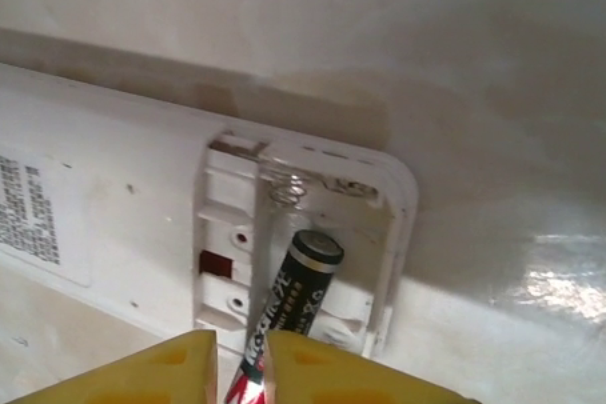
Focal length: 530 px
How should I move — left/right, up/down — so the gripper aims at the battery at (291, 299)? No need to be exact. Reply in plain English.
Jog 1 centimetre right and 1 centimetre up.

In tool terms, how much left/right and up/down until the tool tip points at the spring at (280, 184)? No need to be exact. Reply in plain English.
Move 1 centimetre right and 3 centimetres up.

How far would my fingertips travel in a straight line to get to the remote at (66, 194)? No need to be exact. Reply in plain English.
It's 5 centimetres.

